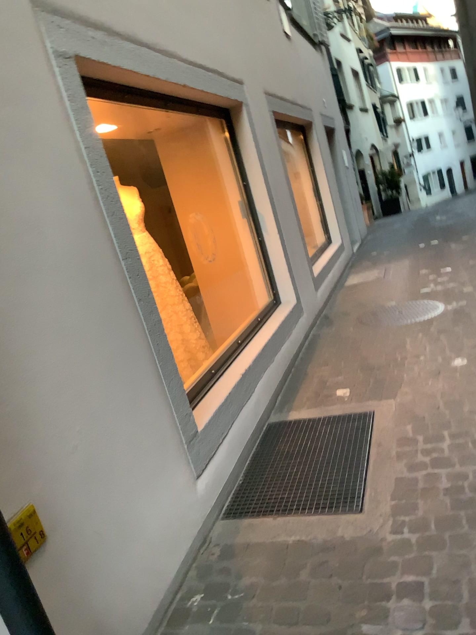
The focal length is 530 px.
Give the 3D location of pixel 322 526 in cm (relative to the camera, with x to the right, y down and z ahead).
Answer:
(34, 87, 213)

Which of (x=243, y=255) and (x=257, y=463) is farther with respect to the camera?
(x=243, y=255)

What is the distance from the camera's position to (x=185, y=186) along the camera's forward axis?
177 inches

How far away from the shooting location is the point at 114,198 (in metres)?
2.15

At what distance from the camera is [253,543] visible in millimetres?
2154

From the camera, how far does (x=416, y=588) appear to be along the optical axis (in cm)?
169

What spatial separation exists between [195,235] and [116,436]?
2900 mm

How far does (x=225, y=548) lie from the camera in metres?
2.17

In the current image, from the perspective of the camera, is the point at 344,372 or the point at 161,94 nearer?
the point at 161,94

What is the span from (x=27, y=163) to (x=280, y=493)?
174 cm

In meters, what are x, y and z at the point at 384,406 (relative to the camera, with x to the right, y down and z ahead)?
(0.82, 0.53, 2.93)

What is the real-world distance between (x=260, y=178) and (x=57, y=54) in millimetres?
2599

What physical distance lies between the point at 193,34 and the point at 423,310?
2.69 meters

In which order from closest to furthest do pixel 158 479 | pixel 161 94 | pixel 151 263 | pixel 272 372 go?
1. pixel 158 479
2. pixel 161 94
3. pixel 272 372
4. pixel 151 263

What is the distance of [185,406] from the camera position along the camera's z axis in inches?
95.1

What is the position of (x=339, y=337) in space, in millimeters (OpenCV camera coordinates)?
(827, 215, 4254)

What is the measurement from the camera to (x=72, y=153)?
197cm

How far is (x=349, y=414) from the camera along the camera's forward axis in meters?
2.98

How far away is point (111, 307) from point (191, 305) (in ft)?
7.49

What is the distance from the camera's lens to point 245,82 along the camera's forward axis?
4.52 meters

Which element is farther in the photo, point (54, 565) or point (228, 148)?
point (228, 148)

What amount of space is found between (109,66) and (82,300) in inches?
48.3

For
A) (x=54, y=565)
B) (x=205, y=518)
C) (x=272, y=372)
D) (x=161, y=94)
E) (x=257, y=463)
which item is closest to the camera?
(x=54, y=565)
